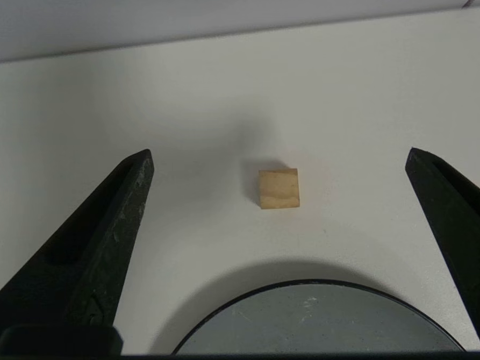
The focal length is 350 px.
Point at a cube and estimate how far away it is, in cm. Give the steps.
Position in the image: (279, 188)
Endpoints: (258, 189), (299, 187)
Apparent size = √((299 − 258)² + (189 − 187)²) = 41 px
Actual size ≈ 2.7 cm
Depth = focal length × actual size ÷ apparent size = 350 × 2.7 ÷ 41 = 23.0 cm
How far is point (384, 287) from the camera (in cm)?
23.9
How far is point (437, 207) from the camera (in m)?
0.101
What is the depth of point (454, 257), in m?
0.093
